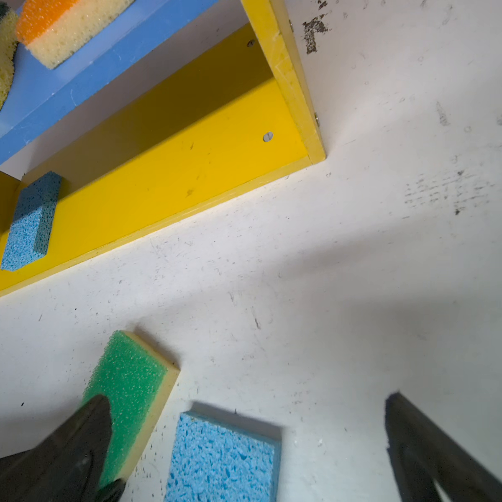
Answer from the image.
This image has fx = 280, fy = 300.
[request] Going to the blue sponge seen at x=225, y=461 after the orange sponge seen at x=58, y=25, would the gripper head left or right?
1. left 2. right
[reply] 2.
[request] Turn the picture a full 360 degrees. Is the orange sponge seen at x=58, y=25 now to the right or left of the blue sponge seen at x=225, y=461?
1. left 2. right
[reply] 1.
